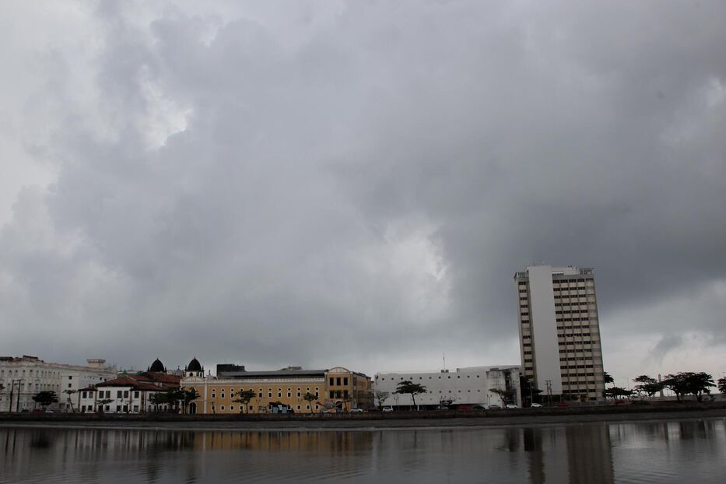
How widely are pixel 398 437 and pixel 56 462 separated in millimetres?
37175

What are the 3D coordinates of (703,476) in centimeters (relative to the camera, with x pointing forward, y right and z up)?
(3498, 1856, -1284)

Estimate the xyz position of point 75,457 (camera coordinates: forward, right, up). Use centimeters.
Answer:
(5271, -2424, -1820)

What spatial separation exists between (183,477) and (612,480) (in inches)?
986

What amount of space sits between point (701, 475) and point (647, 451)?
44.5ft

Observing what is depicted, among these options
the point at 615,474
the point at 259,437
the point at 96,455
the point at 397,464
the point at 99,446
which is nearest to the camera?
the point at 615,474

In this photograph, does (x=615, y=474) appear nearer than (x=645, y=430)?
Yes

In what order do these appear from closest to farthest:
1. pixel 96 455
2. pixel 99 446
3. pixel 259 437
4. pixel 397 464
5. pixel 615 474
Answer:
pixel 615 474, pixel 397 464, pixel 96 455, pixel 99 446, pixel 259 437

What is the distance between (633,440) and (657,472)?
971 inches

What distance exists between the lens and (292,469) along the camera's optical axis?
138ft

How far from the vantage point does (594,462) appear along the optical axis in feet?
138

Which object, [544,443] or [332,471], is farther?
[544,443]

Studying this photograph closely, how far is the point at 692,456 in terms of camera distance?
146ft

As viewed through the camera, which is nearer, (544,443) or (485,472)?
(485,472)

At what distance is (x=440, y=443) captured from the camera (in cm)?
6117

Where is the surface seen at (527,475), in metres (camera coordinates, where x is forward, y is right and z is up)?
(36.87, 9.55, -13.54)

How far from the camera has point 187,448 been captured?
6092 cm

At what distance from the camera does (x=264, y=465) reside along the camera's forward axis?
44.8 meters

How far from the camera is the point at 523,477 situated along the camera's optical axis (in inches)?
1422

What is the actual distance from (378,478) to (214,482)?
962cm

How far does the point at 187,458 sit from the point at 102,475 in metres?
11.2

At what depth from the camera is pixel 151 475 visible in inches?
1581

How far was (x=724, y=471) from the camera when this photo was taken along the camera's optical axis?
3660 cm
